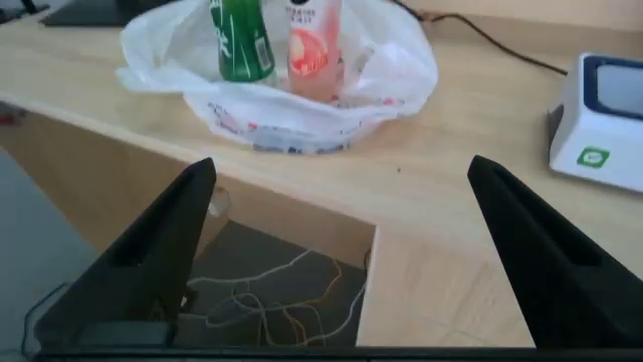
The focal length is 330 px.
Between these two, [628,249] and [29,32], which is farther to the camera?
[29,32]

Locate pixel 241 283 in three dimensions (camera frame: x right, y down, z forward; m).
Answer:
(-0.285, 0.381, 1.227)

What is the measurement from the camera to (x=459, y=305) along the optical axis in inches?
12.35

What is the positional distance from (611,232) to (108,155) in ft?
3.22

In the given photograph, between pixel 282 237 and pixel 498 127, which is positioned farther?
pixel 282 237

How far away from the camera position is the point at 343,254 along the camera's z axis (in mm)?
1192

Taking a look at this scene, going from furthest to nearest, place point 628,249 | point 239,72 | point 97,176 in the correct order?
point 97,176 → point 239,72 → point 628,249

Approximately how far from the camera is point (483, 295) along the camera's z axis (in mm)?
292

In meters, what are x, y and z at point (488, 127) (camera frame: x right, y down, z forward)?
(0.172, -0.054, 0.328)

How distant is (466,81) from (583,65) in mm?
116

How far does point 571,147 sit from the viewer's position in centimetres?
27.0

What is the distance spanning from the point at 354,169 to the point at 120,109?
294 mm

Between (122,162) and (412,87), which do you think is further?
(122,162)

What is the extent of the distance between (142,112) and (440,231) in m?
0.35

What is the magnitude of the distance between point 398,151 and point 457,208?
0.08m

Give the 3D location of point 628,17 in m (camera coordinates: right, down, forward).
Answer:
(0.465, -0.244, 0.487)

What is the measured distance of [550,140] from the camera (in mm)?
310

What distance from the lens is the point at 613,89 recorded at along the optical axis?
0.26 metres

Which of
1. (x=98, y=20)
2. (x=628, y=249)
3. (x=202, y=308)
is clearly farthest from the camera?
(x=202, y=308)

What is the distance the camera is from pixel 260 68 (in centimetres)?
38.7

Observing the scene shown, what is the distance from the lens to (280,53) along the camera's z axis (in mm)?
421

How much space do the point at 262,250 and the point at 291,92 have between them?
1020 mm

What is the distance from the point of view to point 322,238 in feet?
3.90
